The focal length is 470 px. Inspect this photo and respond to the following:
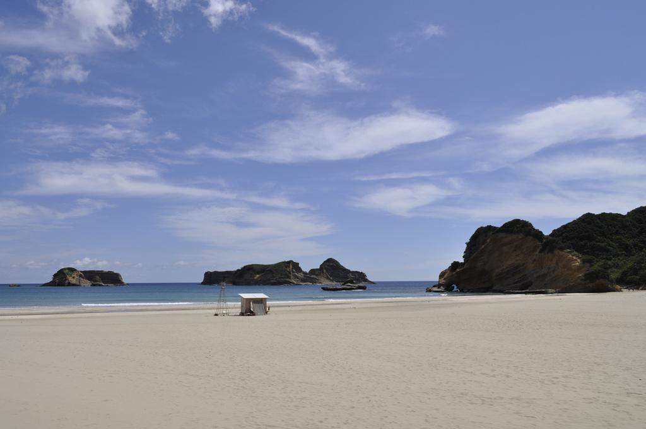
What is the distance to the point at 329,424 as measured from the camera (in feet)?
21.3

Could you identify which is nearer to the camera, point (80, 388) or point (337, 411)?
point (337, 411)

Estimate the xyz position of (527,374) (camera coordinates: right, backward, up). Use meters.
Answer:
(4.16, -9.48, -3.25)

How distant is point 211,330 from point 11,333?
7868mm

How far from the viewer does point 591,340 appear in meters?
14.0

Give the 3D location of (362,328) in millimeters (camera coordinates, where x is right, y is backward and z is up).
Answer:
(1618, -19125, -4672)

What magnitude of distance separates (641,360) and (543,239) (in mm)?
67020

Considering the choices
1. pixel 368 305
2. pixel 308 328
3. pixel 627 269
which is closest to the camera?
pixel 308 328

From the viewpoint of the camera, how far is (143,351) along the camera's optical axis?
13344 mm

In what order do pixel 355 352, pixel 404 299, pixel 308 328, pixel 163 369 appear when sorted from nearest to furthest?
1. pixel 163 369
2. pixel 355 352
3. pixel 308 328
4. pixel 404 299

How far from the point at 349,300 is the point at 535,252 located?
36.7 m

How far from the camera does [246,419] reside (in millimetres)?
6785

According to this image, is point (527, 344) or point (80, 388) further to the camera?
point (527, 344)

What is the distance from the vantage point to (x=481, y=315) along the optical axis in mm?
25484

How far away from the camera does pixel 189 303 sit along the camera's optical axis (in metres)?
49.2

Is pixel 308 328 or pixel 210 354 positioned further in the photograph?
pixel 308 328

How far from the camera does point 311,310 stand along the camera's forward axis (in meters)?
33.9

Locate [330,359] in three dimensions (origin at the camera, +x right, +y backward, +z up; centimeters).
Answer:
(20, -1163, -361)

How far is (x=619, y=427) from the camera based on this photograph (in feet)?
20.4

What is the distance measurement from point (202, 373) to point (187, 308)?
29.2 metres

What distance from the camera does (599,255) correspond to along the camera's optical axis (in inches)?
3076

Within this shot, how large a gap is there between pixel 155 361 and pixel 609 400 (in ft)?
31.8

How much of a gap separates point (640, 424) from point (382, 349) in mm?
7365
